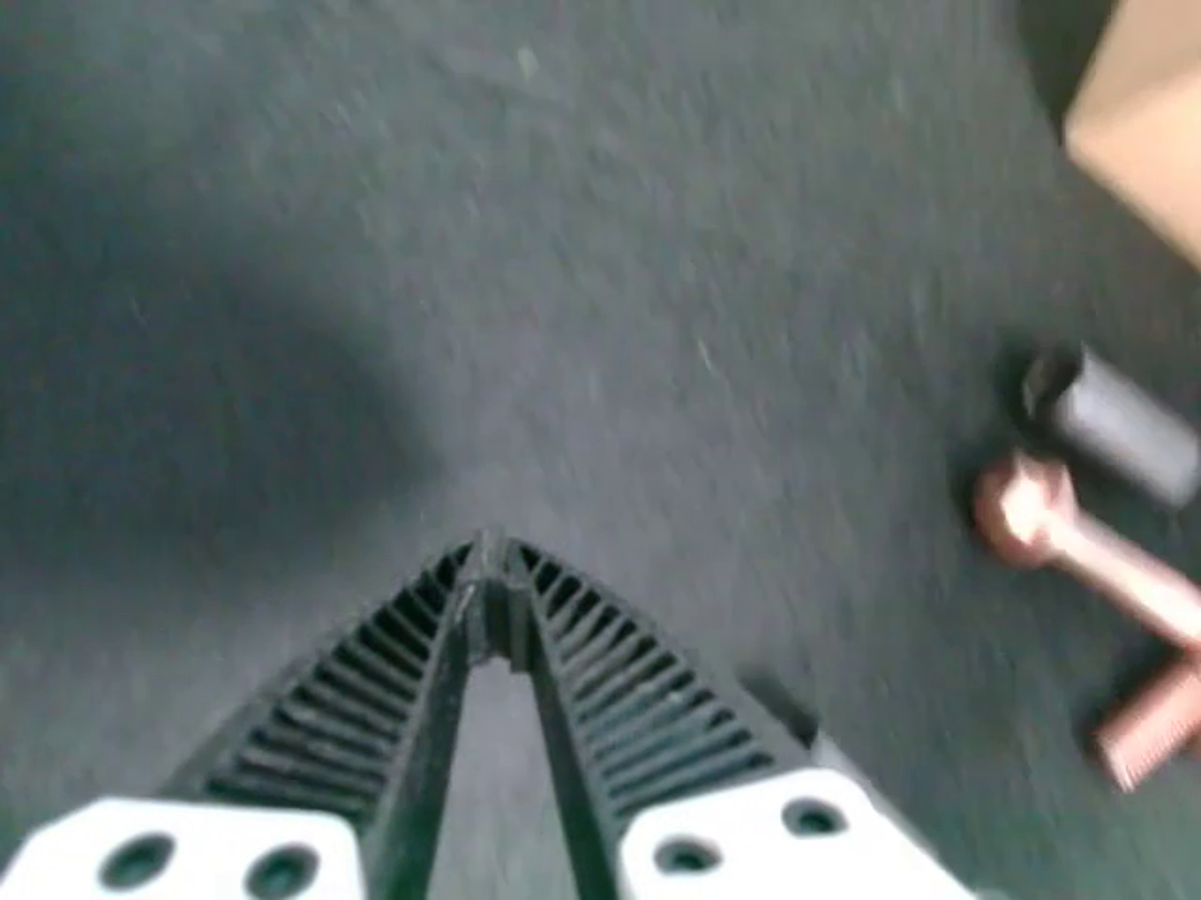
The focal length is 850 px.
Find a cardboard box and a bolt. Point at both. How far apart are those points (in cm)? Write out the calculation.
Cardboard box: pixel (1132, 130), depth ≈ 18.0 cm
Bolt: pixel (1153, 726), depth ≈ 17.2 cm
Gap across the image ≈ 12.3 cm
Depth gap = 18.0 − 17.2 = 0.8 cm
Total distance = √(gap across the image² + depth gap²) = √(12.3² + 0.8²) = 12.3 cm
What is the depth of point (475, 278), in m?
0.153
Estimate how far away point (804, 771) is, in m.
0.082
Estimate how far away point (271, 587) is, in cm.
14.1
